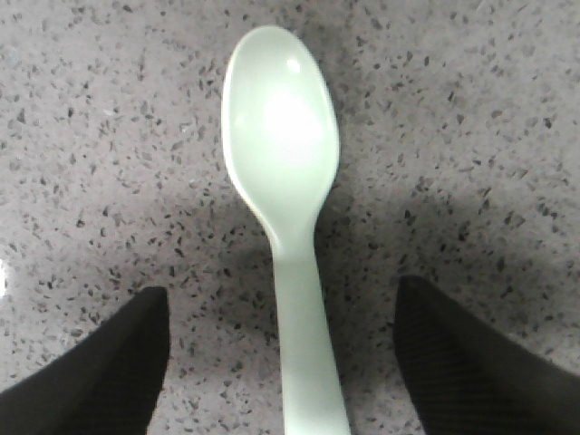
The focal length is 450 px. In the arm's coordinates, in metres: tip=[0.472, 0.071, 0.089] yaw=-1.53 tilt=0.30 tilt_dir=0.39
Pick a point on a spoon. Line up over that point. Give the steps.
Spoon: at (278, 121)
Spot straight below the gripper: (284, 299)
Error right in the image ≈ -0.002 m
Error up in the image ≈ 0.051 m
Image right, in the arm's axes = (cos(yaw), sin(yaw)) = (cos(-1.53), sin(-1.53)) = (0.041, -0.999)
Image up, in the arm's axes = (-sin(yaw), cos(yaw)) = (0.999, 0.041)
Move = error right × image right + error up × image up = -0.002 × (0.041, -0.999) + 0.051 × (0.999, 0.041) = (0.051, 0.004) m
New position = tip + move = (0.472, 0.071) + (0.051, 0.004) = (0.523, 0.075) m
Length of the move = √(0.051² + 0.004²) = 0.051 m
Already lined up (within 0.02 m)? 0.051 ≥ 0.02, so no
